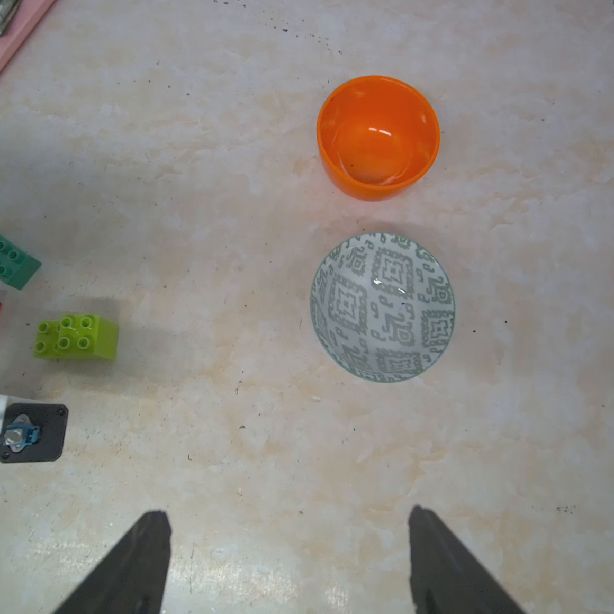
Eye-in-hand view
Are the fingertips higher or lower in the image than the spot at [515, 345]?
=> lower
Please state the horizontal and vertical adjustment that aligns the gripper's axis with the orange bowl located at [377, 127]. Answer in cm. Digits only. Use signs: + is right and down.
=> [+8.0, -8.6]
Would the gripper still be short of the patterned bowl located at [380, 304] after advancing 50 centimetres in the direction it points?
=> no
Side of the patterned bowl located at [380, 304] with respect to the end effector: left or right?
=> right
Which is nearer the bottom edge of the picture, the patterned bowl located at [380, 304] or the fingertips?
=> the fingertips
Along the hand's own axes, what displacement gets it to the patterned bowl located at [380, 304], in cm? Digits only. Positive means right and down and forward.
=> [+7.7, +4.6, +22.7]
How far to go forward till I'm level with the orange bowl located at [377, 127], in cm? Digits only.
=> 32.0
